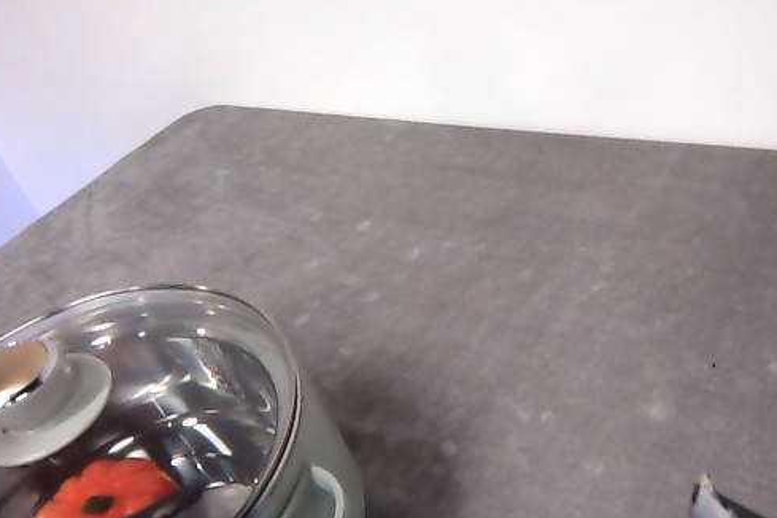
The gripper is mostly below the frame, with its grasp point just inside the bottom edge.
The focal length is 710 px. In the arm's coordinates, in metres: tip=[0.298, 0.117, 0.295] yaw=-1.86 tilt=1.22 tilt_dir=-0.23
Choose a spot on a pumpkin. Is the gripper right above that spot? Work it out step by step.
Pumpkin: at (104, 498)
Going straight down, the gripper lands: below the image
Error right in the image: about -0.210 m
Error up in the image: about 0.155 m
Image right, in the arm's axes = (cos(yaw), sin(yaw)) = (cos(-1.86), sin(-1.86)) = (-0.285, -0.958)
Image up, in the arm's axes = (-sin(yaw), cos(yaw)) = (0.958, -0.285)
Move = error right * image right + error up * image up = -0.210 * (-0.285, -0.958) + 0.155 * (0.958, -0.285) = (0.208, 0.157) m
New position = tip + move = (0.298, 0.117) + (0.208, 0.157) = (0.506, 0.274) m
Distance to move = sqrt(0.208^2 + 0.157^2) = 0.261 m
Lined up (within 0.02 m)? 0.261 >= 0.02, so no
